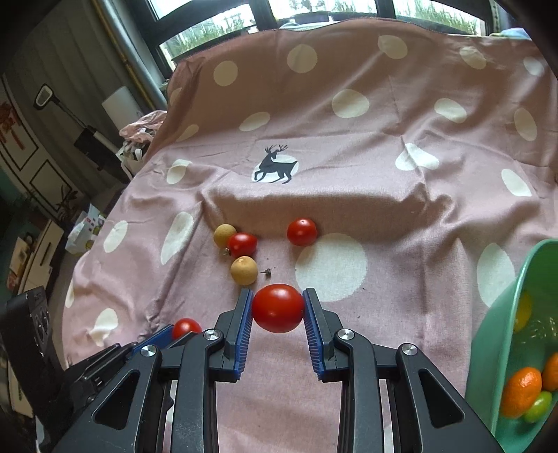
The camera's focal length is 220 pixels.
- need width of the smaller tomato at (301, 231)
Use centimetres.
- about 2.9 cm
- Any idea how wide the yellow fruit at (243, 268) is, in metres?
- about 0.026 m
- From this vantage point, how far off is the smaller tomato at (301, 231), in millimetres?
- about 204 mm
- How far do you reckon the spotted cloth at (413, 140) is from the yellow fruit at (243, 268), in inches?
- about 11.1 in
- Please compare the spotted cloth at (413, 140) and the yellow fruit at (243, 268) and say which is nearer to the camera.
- the yellow fruit
